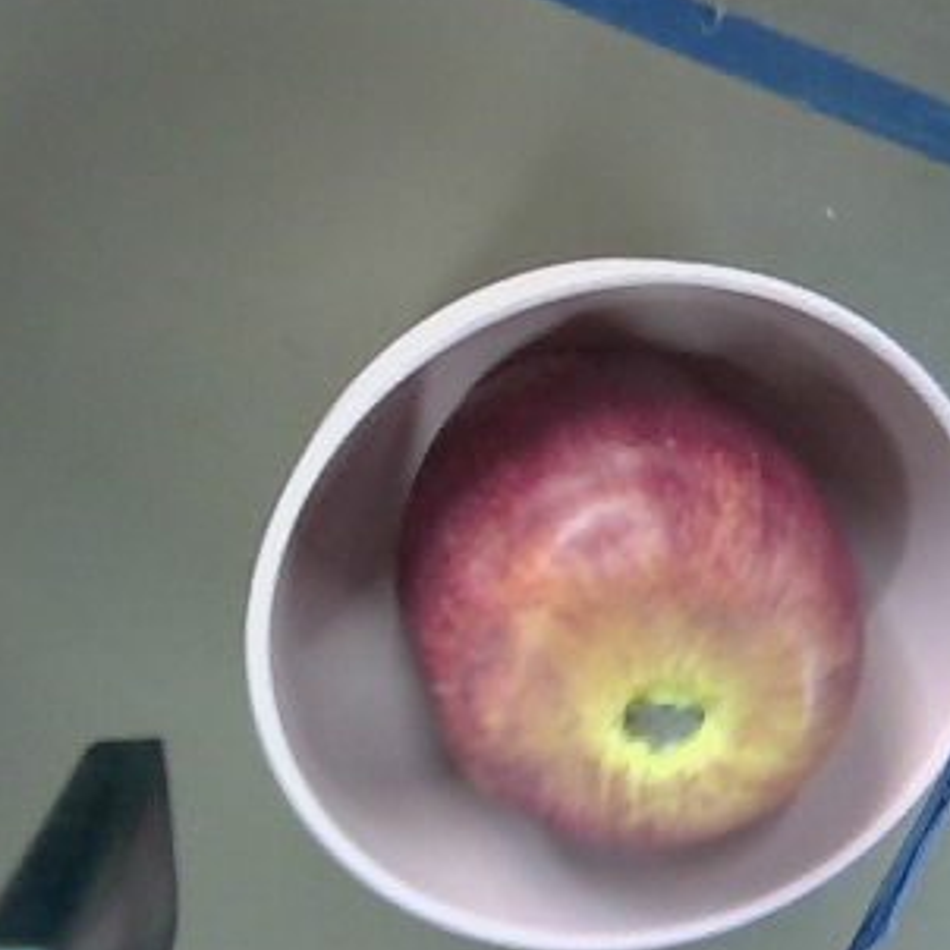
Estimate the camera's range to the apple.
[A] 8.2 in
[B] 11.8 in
[A] 8.2 in
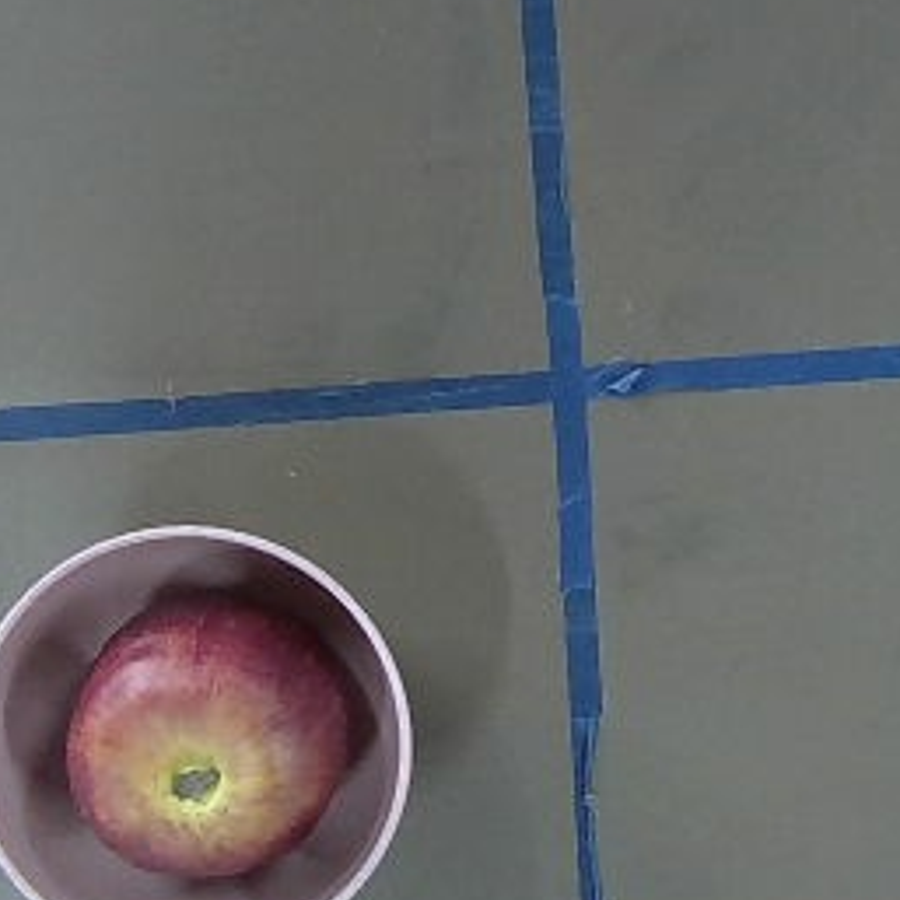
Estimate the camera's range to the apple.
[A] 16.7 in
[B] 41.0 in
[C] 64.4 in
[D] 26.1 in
[A] 16.7 in
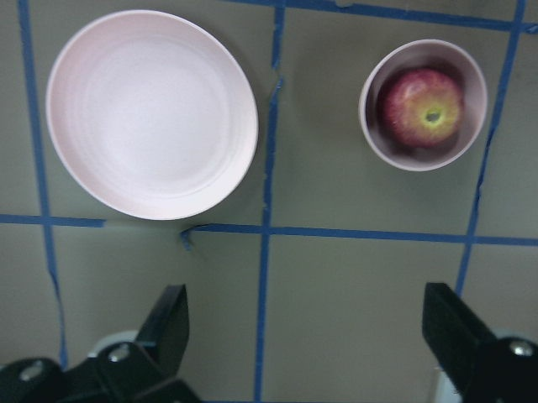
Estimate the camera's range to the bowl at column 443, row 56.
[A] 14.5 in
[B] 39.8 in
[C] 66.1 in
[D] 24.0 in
[A] 14.5 in
